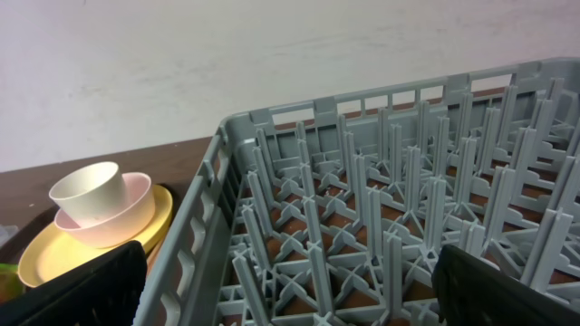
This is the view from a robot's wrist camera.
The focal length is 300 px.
Relative to the gripper in the camera image, which side does the cup near (x=89, y=193) occupy, left or right?
left
With the camera held level facing north, which way from centre lies the cup near (x=89, y=193), west or east?
west
